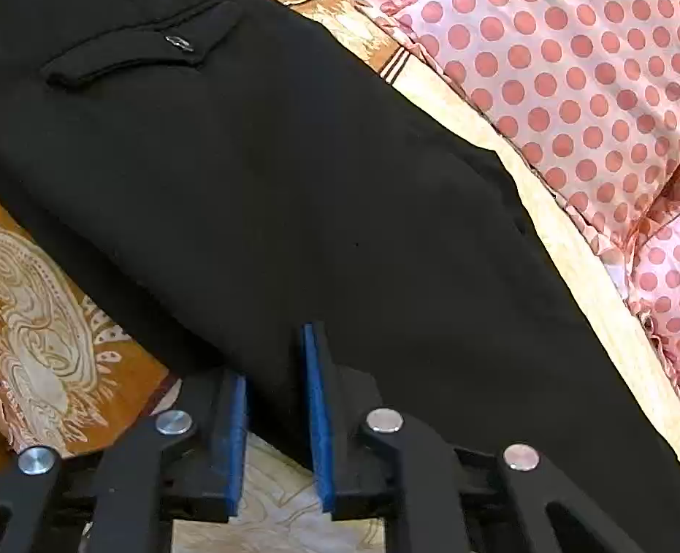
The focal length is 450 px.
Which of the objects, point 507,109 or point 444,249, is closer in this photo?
point 444,249

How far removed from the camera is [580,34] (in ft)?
1.361

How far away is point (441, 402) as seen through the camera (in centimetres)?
16.6

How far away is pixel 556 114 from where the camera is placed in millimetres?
459

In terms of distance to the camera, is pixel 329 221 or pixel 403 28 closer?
pixel 329 221

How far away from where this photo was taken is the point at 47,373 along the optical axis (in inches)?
5.32

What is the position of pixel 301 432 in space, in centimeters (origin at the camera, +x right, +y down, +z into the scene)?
(-0.9, 4.0, 10.9)

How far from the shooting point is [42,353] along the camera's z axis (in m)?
0.130

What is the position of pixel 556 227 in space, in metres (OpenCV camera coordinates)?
(0.234, -0.046, 0.440)

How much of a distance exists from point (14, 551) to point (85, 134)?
103mm

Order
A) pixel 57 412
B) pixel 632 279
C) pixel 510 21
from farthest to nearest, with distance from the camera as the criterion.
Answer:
1. pixel 632 279
2. pixel 510 21
3. pixel 57 412

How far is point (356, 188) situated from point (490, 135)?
33.3 cm

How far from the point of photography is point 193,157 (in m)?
0.124

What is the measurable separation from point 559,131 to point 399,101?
0.307 m

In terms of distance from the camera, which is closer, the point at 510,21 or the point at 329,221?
the point at 329,221

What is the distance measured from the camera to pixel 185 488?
65 mm

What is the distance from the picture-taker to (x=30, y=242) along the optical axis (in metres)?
0.103

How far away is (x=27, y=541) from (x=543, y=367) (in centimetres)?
23.1

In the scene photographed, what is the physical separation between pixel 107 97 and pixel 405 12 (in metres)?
0.464

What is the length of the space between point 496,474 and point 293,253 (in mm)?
97

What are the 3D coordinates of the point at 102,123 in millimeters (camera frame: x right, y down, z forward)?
(-66, -42, 108)

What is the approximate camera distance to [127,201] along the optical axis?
100 millimetres

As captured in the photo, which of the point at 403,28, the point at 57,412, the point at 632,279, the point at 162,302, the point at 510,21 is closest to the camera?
the point at 162,302
